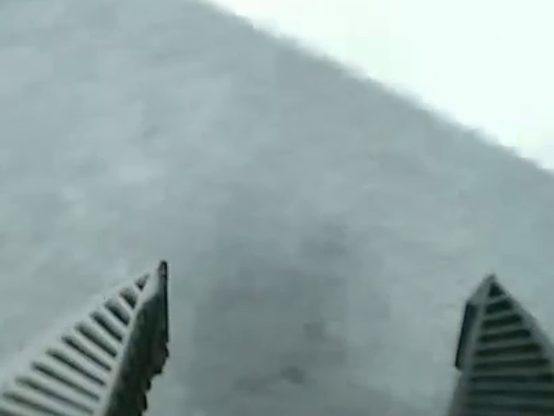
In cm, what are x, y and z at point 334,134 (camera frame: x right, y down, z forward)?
(2.6, -3.3, 28.2)

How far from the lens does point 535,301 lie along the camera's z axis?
281mm

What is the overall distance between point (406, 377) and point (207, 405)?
80mm

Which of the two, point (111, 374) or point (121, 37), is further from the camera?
point (121, 37)

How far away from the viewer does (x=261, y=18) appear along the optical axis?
0.294 metres

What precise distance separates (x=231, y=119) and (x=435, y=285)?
0.108 metres

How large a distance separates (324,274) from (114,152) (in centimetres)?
9.7

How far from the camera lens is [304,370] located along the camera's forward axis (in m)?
0.235

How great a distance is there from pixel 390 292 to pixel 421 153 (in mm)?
71

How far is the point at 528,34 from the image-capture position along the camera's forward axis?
11.55 inches

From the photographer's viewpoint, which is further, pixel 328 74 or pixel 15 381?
pixel 328 74

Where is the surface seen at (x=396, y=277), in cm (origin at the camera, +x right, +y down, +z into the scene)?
(4.8, 2.8, 26.3)

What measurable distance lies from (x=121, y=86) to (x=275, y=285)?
0.339ft

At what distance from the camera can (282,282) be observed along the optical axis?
0.246 meters

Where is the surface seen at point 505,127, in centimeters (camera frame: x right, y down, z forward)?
(11.2, -4.0, 32.1)

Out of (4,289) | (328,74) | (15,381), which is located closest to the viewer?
(15,381)

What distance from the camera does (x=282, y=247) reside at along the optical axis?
0.252 metres

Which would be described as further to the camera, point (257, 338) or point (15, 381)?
point (257, 338)

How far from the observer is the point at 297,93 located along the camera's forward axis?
0.285 meters

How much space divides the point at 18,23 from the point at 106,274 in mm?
113

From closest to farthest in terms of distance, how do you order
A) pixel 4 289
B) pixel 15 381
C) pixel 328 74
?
pixel 15 381 < pixel 4 289 < pixel 328 74

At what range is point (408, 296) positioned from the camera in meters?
0.261

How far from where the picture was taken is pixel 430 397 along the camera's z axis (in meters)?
0.253
